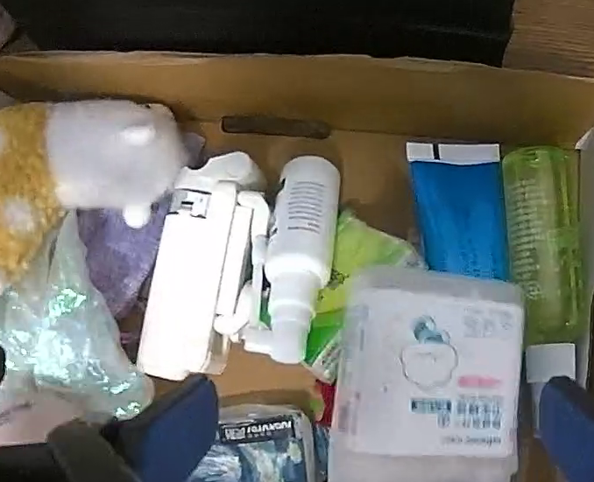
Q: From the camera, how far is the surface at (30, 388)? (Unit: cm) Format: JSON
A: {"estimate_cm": 27.1}
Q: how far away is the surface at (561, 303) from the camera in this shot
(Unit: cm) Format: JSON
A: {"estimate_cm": 25.5}
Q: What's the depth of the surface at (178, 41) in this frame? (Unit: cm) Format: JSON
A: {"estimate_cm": 30.6}
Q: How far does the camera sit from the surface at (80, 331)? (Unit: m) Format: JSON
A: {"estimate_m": 0.276}
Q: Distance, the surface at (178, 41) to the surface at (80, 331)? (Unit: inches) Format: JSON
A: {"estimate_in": 5.7}
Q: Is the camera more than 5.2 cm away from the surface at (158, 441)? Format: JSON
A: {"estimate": true}
